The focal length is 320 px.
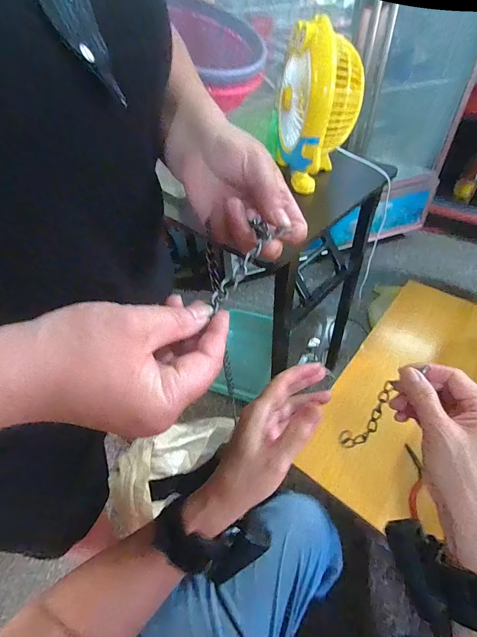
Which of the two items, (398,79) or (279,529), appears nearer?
(279,529)

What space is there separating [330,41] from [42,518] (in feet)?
5.026

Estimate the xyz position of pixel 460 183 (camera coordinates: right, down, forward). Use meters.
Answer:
(1.320, -0.800, 1.902)

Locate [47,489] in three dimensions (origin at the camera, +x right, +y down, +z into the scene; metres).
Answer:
(-0.684, 0.613, 1.148)

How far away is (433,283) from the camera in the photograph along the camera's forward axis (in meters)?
1.668

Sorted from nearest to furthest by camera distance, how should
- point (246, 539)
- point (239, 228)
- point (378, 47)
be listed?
point (239, 228) < point (246, 539) < point (378, 47)

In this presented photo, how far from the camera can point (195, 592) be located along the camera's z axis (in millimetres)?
449

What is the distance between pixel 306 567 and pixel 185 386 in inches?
18.53

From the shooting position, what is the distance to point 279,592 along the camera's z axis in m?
0.454

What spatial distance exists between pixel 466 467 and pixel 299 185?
59.8cm

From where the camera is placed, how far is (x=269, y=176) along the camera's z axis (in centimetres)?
23.9

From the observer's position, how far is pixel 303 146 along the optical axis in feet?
2.073

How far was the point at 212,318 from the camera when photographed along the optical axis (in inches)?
8.14

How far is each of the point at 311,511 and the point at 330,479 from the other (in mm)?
56

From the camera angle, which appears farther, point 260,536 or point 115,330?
point 260,536

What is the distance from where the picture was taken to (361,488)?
0.507 m

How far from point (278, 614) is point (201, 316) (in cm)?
49.2

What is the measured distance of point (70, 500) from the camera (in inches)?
45.30

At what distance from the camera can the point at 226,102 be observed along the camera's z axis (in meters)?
0.582

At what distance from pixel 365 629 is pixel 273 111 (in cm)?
120.6

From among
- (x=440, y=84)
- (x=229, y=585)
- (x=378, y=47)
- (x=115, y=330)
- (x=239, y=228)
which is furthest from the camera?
(x=440, y=84)

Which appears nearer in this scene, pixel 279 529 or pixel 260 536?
pixel 260 536

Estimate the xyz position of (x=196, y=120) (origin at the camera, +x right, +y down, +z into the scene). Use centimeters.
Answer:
(-3.6, -17.0, 27.5)
